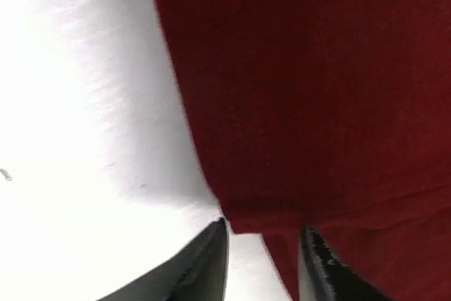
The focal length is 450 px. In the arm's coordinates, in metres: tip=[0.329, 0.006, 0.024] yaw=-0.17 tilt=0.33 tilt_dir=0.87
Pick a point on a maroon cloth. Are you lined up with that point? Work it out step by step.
Maroon cloth: pixel (414, 78)
Spot straight below the gripper: (258, 210)
Offset right in the picture ~ 0.050 m
Offset up in the picture ~ 0.047 m
Picture right, in the arm's axes = (cos(yaw), sin(yaw)) = (cos(-0.17), sin(-0.17)) = (0.986, -0.169)
Picture up, in the arm's axes = (-sin(yaw), cos(yaw)) = (0.169, 0.986)
Move = offset right * picture right + offset up * picture up = 0.050 * (0.986, -0.169) + 0.047 * (0.169, 0.986) = (0.057, 0.038) m
Goal = tip + move = (0.329, 0.006) + (0.057, 0.038) = (0.386, 0.044) m
Distance to move = sqrt(0.057**2 + 0.038**2) = 0.069 m
Lined up (within 0.02 m)? 0.069 >= 0.02, so no
